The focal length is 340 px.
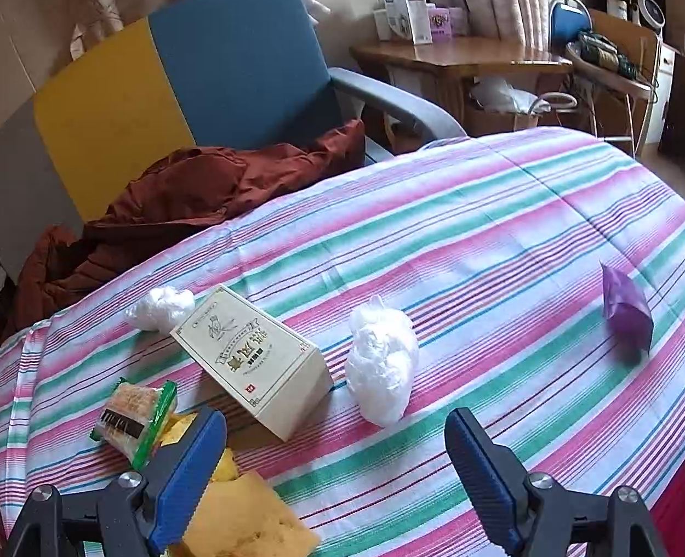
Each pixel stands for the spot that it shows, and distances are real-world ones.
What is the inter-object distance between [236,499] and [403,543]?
0.093 metres

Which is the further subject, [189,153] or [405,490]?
[189,153]

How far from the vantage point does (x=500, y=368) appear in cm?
19.9

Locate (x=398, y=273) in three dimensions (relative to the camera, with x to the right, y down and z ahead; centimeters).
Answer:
(4.5, -0.4, 26.9)

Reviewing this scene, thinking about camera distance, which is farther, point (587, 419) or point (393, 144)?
point (393, 144)

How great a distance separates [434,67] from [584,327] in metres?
0.690

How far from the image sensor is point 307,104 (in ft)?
2.562

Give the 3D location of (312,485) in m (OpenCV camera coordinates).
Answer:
(-0.017, 0.121, 0.171)

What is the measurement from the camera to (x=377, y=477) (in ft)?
0.552

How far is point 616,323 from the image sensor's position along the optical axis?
0.588 ft

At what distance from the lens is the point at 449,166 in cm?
36.6

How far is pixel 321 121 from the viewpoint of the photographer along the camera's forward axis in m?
0.816

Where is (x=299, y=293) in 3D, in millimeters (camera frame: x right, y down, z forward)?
(-35, 12, 275)

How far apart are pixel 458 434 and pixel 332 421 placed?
0.117m

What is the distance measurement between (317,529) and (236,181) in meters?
0.448

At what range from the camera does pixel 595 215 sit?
27.9 centimetres

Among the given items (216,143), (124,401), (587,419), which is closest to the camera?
(587,419)

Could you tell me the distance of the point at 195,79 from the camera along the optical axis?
2.155 ft

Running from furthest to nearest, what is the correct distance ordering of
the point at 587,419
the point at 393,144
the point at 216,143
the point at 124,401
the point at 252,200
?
the point at 393,144, the point at 216,143, the point at 252,200, the point at 124,401, the point at 587,419

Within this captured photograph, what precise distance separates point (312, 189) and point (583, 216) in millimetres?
300

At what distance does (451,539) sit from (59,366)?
1.337 ft

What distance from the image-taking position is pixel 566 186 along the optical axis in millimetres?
316

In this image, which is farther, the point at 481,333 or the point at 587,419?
the point at 481,333
